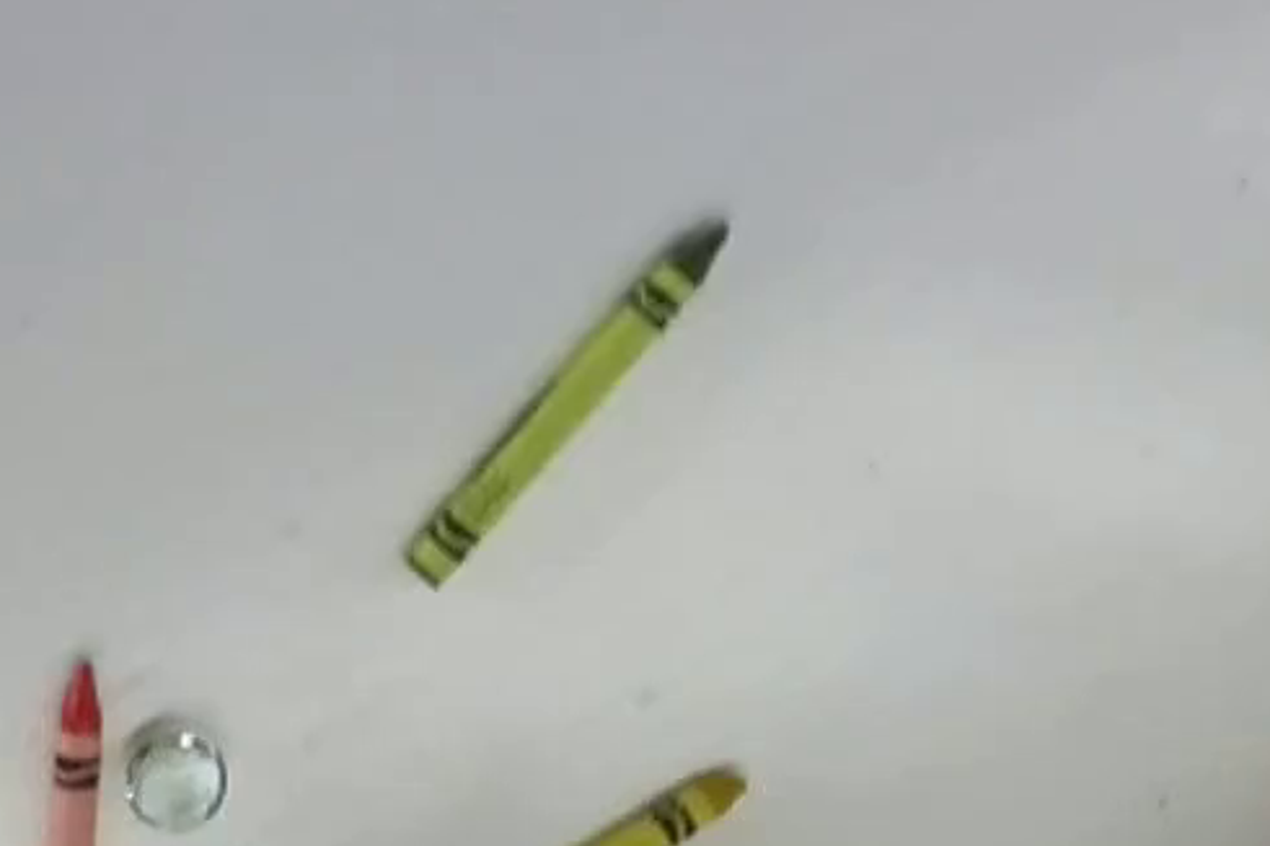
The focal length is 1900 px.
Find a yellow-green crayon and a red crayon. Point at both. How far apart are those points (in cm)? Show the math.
Yellow-green crayon: pixel (606, 353), depth ≈ 36.8 cm
Red crayon: pixel (76, 761), depth ≈ 36.9 cm
Gap in the image plane ≈ 13.0 cm
Depth gap = 36.9 - 36.8 = 0.1 cm
Total distance = √(gap in the image plane² + depth gap²) = √(13.0² + 0.1²) = 13.0 cm
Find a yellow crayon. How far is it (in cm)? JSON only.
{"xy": [697, 800], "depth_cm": 39.9}
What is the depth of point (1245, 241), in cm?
39.2
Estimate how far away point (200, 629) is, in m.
0.372
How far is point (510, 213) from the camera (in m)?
0.361
